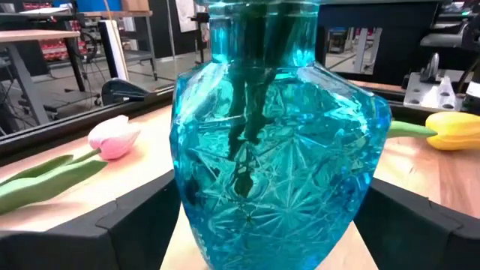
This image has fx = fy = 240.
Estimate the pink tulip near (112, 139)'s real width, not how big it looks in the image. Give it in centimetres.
3.7 centimetres
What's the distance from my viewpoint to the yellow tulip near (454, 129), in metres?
0.211 metres
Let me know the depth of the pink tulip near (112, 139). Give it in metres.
0.210 metres
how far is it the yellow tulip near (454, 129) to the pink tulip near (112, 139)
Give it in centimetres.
29.8 centimetres
